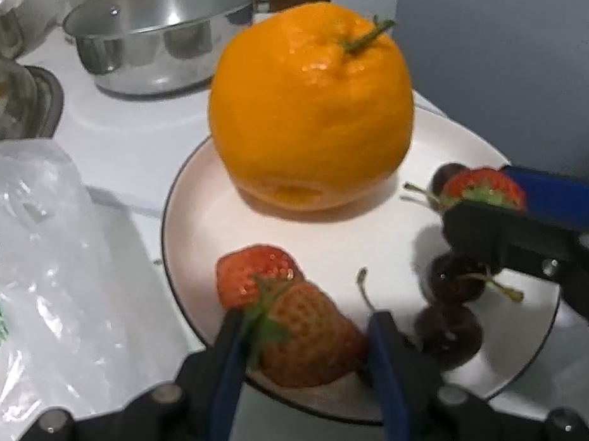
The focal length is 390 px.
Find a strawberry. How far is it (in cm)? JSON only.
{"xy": [239, 269], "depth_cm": 14.0}
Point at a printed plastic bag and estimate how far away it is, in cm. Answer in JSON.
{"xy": [10, 235], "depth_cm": 11.5}
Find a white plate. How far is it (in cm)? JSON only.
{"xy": [390, 231], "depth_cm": 19.4}
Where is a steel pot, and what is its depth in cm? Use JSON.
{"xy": [147, 37], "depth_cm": 22.6}
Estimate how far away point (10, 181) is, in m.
0.124
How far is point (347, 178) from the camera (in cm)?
15.2
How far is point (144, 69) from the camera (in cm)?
25.0
